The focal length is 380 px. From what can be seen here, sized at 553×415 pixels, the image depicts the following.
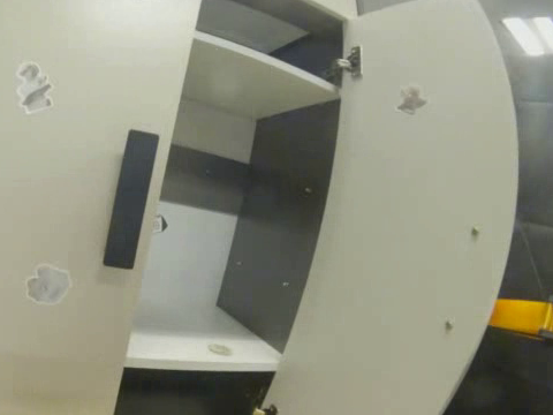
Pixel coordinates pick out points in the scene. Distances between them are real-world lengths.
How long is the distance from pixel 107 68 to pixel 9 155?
14.3cm

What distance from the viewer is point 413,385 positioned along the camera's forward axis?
1.089 feet

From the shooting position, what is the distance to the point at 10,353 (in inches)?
10.92

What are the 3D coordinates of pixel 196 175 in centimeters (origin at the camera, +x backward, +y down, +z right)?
(-69.5, -7.0, -15.0)

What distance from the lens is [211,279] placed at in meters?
0.731

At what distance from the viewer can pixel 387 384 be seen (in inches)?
14.16

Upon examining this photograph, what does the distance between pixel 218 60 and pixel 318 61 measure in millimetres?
194

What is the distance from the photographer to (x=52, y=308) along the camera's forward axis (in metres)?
0.305

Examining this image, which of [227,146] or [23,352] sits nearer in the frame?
[23,352]

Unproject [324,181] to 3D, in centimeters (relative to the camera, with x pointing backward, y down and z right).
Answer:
(-54.6, -4.4, 7.3)

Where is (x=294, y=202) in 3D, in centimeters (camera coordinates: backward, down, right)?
(-60.1, -1.0, 3.0)

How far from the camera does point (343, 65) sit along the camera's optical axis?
0.522m

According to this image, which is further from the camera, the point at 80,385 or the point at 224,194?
the point at 224,194

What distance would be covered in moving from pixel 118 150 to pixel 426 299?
358 millimetres

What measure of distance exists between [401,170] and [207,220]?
0.419 m

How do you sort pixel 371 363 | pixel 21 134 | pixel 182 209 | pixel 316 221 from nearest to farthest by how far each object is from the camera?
pixel 21 134 < pixel 371 363 < pixel 316 221 < pixel 182 209

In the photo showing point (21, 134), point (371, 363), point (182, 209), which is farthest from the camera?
point (182, 209)

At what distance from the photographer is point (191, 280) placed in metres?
0.707

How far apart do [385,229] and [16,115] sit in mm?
419

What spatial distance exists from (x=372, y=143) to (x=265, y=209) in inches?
10.59

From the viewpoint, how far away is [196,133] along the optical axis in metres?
0.690

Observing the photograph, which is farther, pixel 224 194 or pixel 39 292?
pixel 224 194

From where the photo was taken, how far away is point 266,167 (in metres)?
0.689
